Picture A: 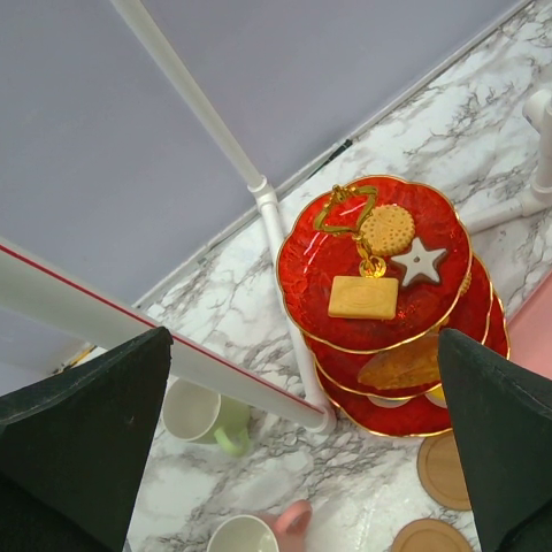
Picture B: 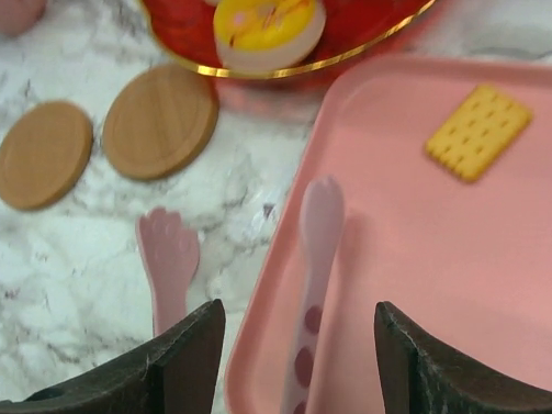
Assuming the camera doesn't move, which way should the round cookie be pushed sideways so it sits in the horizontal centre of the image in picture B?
right

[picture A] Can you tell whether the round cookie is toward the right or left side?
right

